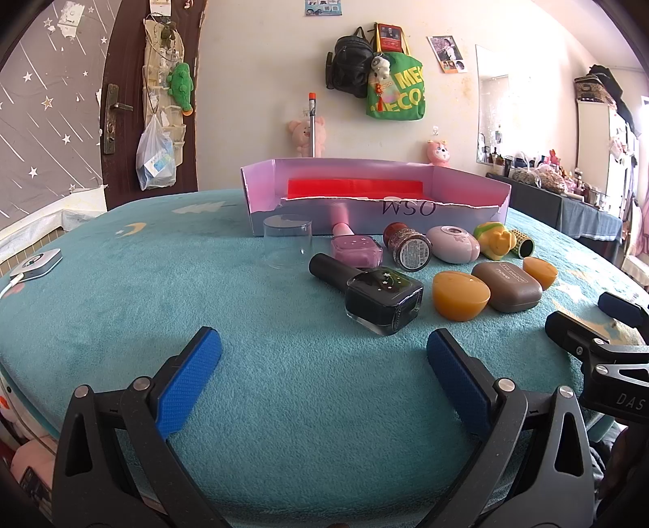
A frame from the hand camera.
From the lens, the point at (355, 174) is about 0.425 m away.
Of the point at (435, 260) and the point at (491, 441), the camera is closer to the point at (491, 441).
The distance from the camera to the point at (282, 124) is 1.211 m.
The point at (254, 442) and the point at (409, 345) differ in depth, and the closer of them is the point at (254, 442).
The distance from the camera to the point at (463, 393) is 0.068 m.
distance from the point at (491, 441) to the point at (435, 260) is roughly 0.172 m
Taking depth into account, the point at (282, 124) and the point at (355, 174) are 1.017 m apart.
